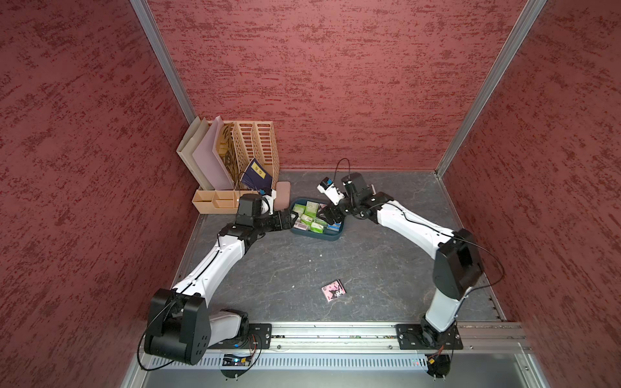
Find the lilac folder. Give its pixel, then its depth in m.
(204, 156), 0.926 m
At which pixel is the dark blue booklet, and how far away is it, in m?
(256, 176), 1.079 m
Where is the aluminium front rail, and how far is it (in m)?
(497, 338), 0.765 m
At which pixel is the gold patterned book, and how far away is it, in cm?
(224, 149), 100.5 cm
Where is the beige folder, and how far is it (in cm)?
(194, 133), 93.7 cm
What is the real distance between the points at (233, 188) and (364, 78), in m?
0.703
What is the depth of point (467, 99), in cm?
97.2
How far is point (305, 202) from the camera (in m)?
1.029
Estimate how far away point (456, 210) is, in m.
1.142
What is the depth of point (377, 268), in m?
0.908
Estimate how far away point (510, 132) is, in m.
0.822
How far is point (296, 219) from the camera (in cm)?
80.8
